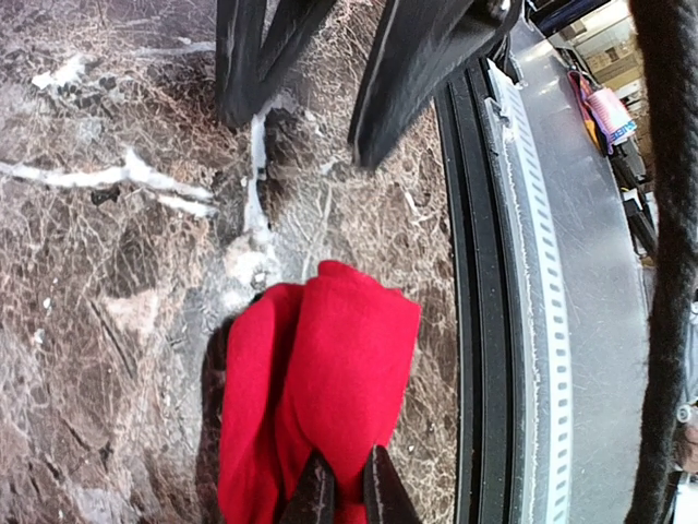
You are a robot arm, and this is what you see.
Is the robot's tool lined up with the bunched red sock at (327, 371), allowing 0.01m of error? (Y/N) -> N
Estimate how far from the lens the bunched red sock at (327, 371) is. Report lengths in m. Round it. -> 0.09m
